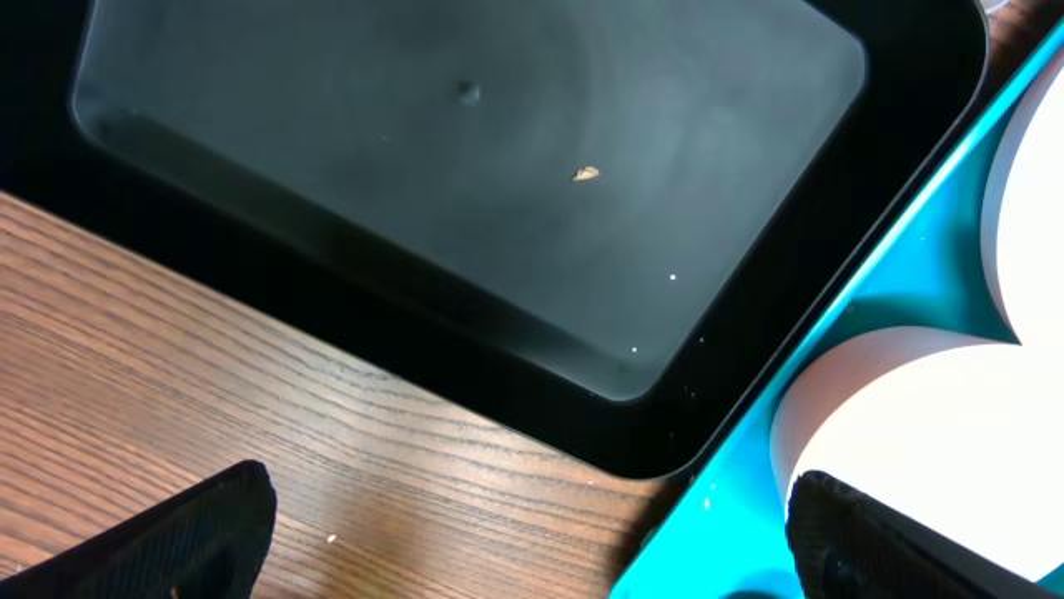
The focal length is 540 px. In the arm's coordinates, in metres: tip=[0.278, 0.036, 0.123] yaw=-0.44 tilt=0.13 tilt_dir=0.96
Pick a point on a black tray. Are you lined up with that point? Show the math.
Black tray: pixel (459, 275)
Going straight down, the gripper lands at: (524, 283)
Offset right in the image ≈ -0.026 m
Offset up in the image ≈ 0.003 m
Image right, in the arm's axes = (cos(yaw), sin(yaw)) = (cos(-0.44), sin(-0.44)) = (0.905, -0.426)
Image up, in the arm's axes = (-sin(yaw), cos(yaw)) = (0.426, 0.905)
Move = offset right * image right + offset up * image up = -0.026 * (0.905, -0.426) + 0.003 * (0.426, 0.905) = (-0.022, 0.014) m
Target = tip + move = (0.278, 0.036) + (-0.022, 0.014) = (0.256, 0.050) m
Distance to move = sqrt((-0.022)^2 + 0.014^2) = 0.026 m
Lined up (within 0.02 m)? 0.026 >= 0.02, so no
